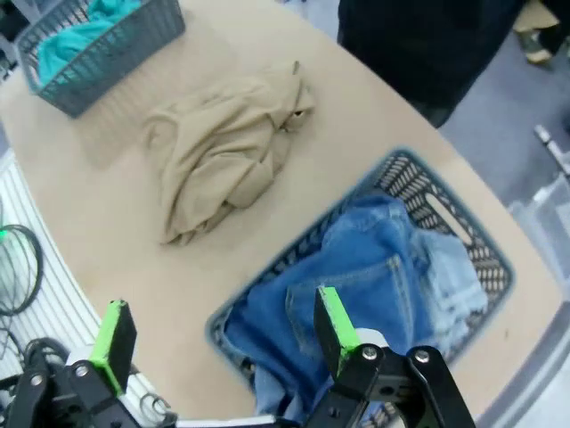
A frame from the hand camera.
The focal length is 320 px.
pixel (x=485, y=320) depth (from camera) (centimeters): 29.8
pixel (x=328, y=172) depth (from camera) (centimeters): 46.2
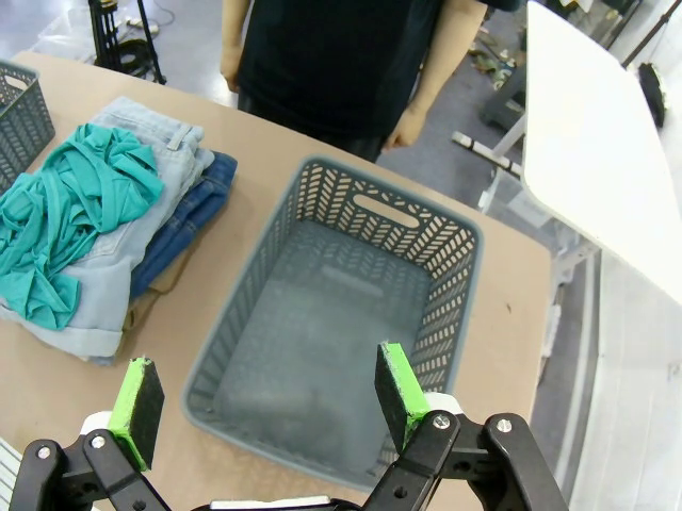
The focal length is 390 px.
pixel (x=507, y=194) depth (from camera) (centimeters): 170.2
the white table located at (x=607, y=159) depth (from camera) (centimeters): 78.8
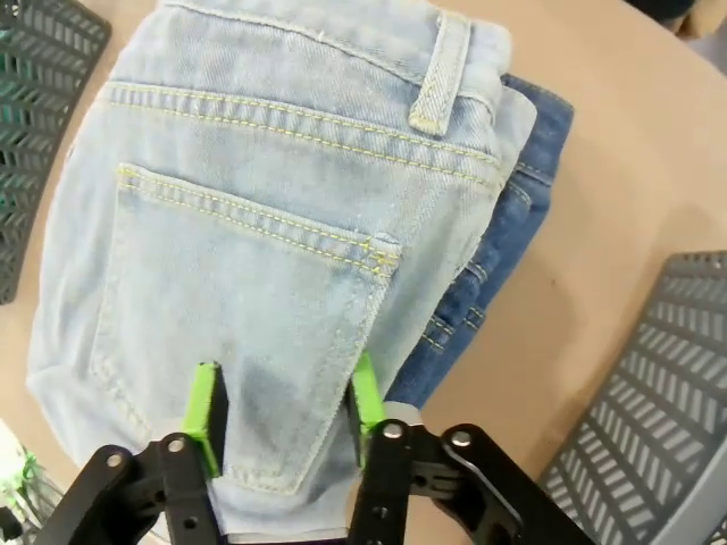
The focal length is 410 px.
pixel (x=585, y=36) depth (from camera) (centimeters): 19.7
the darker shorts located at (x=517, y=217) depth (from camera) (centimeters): 16.9
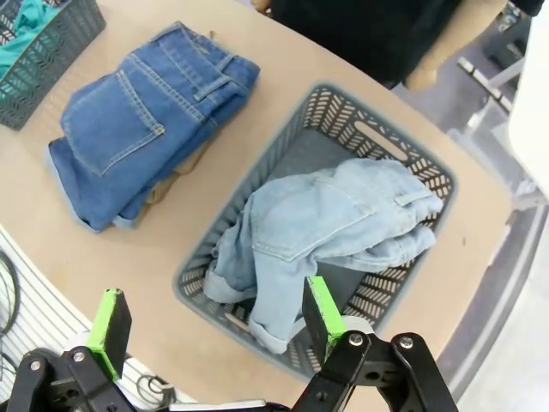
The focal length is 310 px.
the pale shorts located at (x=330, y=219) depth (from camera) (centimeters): 30.0
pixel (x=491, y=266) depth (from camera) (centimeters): 137.0
